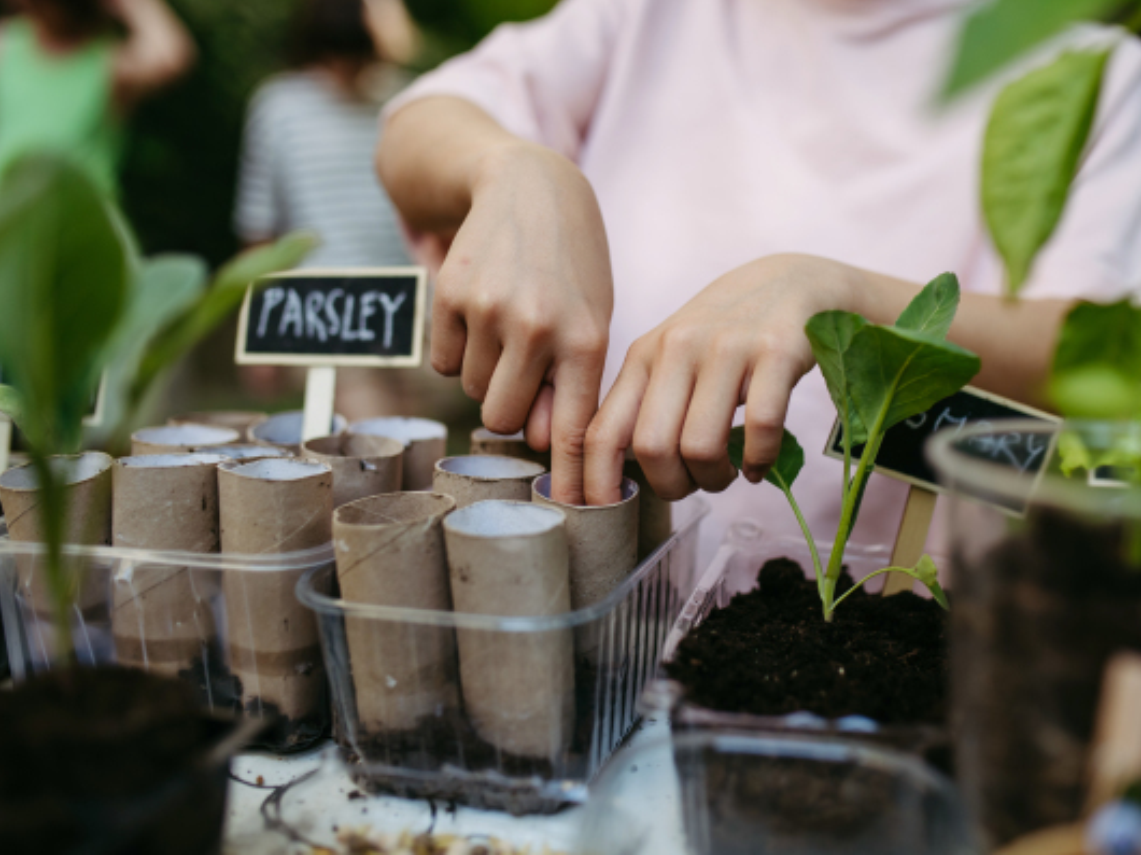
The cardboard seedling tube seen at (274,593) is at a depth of 415 millimetres.
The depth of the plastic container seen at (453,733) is 389 millimetres.
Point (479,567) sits 374 millimetres from the camera.
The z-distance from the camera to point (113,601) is 424 millimetres.
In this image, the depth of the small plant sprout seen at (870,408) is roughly 401 millimetres.
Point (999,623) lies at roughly 286 millimetres from the camera.
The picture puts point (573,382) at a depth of 467 millimetres.
